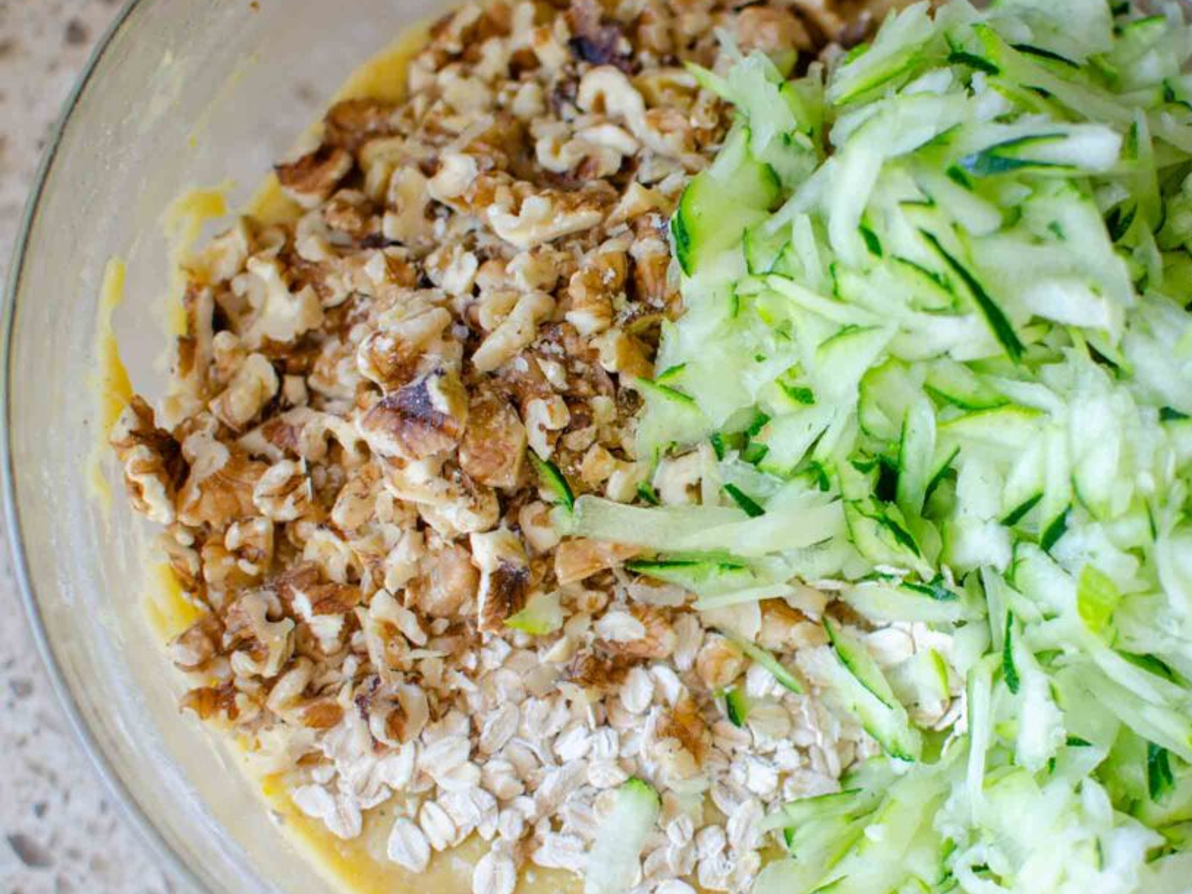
* **measured depth of the chopped walnut at (x=147, y=462):** 296 mm
* **the surface at (x=865, y=406) z distance from camera:** 274 mm
* **farther object (the surface at (x=355, y=65) | the surface at (x=1024, y=246)):** the surface at (x=355, y=65)
* **lens-to-surface at (x=911, y=603) distance:** 282 mm
* **straight-line distance the surface at (x=911, y=603) to the chopped walnut at (x=147, y=462):** 114 mm
* **spatial distance the surface at (x=355, y=65) to the surface at (x=865, y=406):** 112 mm
